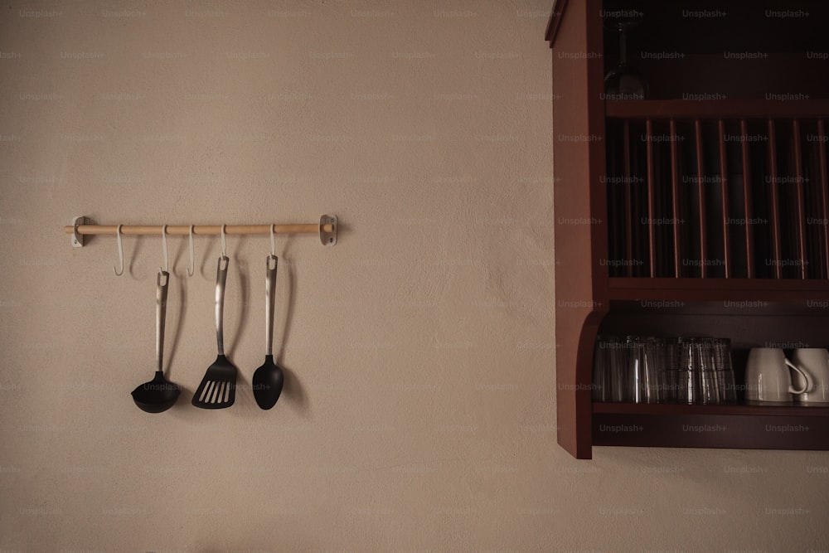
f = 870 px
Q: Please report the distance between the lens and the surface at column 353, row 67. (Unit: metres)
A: ~1.84 m
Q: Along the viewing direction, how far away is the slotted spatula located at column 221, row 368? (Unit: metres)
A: ~1.76 m
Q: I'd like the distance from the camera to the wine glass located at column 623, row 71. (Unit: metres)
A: ~1.65 m
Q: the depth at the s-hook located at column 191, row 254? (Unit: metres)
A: ~1.80 m
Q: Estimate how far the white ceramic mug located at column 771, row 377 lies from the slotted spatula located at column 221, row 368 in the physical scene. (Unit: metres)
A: ~1.05 m
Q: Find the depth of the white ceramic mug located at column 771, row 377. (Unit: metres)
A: ~1.58 m
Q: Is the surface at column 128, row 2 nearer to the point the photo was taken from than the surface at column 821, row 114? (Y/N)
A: N
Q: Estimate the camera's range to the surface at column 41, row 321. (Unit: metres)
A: ~1.83 m
